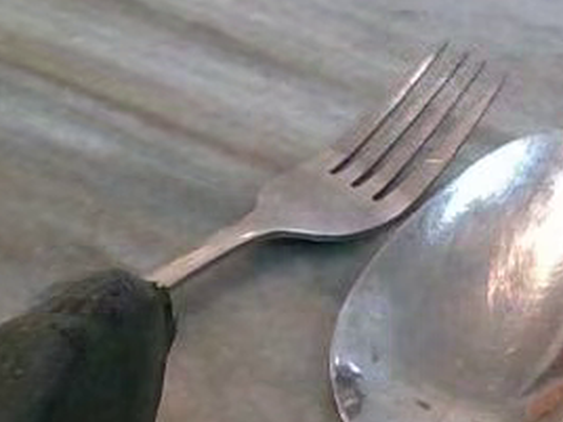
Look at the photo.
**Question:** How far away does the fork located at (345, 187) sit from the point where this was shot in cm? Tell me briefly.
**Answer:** About 16.2 centimetres from the camera.

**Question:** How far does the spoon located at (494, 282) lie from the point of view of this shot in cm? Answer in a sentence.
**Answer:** I'd say 12.5 centimetres.

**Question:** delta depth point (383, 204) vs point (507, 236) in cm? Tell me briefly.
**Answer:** Roughly 2.9 centimetres farther from the camera.

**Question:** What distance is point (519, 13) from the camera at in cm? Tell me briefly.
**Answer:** 22.9 centimetres.

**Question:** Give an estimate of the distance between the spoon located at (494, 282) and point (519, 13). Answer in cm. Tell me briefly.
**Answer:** Roughly 12.7 centimetres.

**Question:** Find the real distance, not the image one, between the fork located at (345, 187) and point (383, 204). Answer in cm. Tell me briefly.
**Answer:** Approximately 0.9 centimetres.

